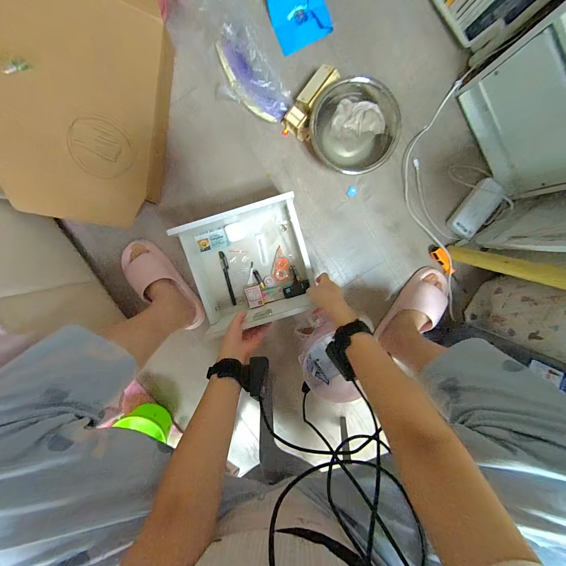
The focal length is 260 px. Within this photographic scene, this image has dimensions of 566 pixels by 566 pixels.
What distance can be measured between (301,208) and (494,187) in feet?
1.569

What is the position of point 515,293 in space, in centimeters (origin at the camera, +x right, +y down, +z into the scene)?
(54.6, 2.5, 60.4)

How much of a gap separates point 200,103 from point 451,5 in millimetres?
623

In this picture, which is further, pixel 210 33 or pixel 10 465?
pixel 210 33

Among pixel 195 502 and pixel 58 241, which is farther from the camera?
pixel 58 241

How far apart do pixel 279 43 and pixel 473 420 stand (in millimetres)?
827

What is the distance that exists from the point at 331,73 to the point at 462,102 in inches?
13.23

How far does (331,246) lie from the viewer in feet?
2.256

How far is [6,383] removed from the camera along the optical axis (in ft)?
0.971

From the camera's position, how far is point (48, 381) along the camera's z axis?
0.315 meters

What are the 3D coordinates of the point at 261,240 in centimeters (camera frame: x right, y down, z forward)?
(-5.6, -10.9, 66.3)

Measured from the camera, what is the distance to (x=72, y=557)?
0.889ft

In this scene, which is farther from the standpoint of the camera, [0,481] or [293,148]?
[293,148]

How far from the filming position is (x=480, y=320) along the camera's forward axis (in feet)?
2.215

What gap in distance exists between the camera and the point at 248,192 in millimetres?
658

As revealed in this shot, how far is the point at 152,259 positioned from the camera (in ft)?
2.127

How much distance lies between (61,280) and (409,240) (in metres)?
0.833

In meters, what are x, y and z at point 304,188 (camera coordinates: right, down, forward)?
(0.054, -0.242, 0.658)

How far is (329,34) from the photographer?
605 millimetres

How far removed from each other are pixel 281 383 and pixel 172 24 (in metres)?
0.938

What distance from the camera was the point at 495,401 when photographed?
0.338m
